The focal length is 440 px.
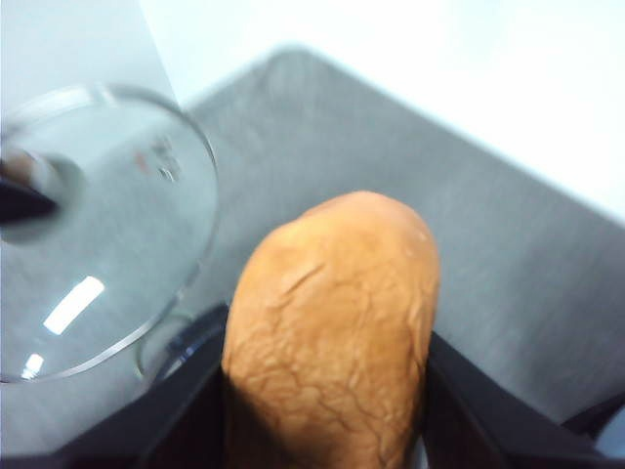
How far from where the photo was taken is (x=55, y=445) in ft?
1.57

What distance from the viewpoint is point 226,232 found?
634 mm

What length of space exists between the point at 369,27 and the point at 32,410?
27.56 inches

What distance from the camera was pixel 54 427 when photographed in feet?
1.61

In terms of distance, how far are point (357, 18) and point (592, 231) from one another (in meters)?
0.48

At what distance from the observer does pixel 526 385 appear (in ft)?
1.59

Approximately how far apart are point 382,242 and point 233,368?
39 mm

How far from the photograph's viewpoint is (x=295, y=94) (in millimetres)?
793

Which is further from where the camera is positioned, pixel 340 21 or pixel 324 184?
pixel 340 21

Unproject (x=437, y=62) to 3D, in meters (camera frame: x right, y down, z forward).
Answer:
(0.173, -0.254, 0.658)

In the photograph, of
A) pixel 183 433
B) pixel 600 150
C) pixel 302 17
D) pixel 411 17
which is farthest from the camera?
pixel 302 17

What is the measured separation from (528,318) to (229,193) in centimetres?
44.5

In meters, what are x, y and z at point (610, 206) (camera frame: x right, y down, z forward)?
(0.391, -0.036, 0.599)

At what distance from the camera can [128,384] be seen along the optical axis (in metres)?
0.51

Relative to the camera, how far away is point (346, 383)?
8.2 cm

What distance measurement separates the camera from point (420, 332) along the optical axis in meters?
0.09

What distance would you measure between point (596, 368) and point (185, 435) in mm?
536

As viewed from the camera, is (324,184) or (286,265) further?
(324,184)

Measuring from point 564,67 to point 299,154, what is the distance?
380mm

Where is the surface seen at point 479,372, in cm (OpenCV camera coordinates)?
(3.4, 3.0, 9.6)

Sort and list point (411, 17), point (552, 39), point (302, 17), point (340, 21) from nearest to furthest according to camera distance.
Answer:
point (552, 39) < point (411, 17) < point (340, 21) < point (302, 17)

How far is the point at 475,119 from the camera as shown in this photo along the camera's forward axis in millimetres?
674
